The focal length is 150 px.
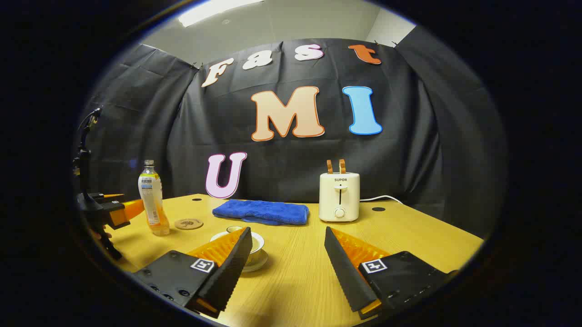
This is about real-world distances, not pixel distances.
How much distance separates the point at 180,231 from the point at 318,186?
2.055ft

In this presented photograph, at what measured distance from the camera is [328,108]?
0.66 meters

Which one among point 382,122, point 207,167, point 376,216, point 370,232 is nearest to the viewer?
point 370,232

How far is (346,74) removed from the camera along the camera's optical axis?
617mm

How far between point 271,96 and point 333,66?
0.43 meters

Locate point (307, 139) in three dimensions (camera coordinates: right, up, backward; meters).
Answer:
(0.076, 0.156, -0.704)

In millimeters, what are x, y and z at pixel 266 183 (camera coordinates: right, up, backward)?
(-140, -103, -784)

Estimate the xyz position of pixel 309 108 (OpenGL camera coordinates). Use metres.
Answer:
(0.090, 0.343, -0.687)

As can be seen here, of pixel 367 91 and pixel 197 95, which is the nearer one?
pixel 367 91

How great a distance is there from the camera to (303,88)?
0.69 m

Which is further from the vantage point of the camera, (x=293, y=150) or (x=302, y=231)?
(x=293, y=150)

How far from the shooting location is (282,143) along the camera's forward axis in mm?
743

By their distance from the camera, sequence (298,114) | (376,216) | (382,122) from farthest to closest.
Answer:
(298,114) → (382,122) → (376,216)

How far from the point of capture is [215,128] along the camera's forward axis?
859 millimetres

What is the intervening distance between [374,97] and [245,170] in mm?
853

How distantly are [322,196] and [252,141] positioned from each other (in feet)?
1.79

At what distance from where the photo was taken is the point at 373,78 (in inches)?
22.51

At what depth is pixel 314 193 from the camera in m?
0.72

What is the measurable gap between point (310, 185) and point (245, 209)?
0.36m

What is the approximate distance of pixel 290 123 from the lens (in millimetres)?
719

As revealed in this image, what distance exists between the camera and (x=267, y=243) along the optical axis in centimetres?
29.3

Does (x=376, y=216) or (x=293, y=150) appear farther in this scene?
(x=293, y=150)

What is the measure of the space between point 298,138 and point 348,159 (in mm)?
269
